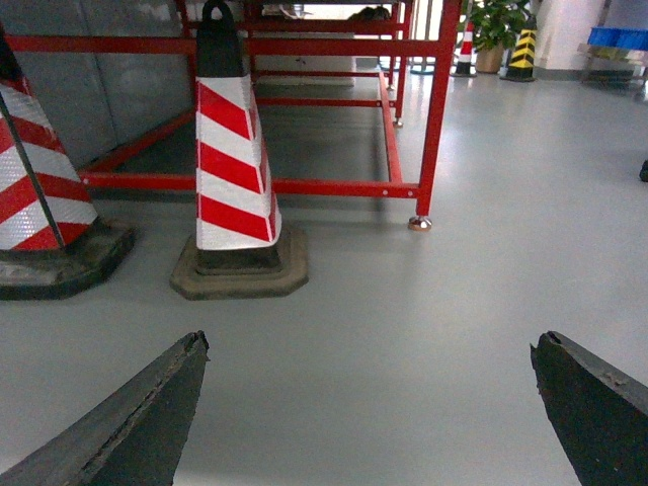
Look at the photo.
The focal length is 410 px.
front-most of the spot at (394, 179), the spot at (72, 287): The spot at (72, 287)
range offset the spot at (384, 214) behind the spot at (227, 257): 402 mm
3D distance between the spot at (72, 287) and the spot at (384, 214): 1000 mm
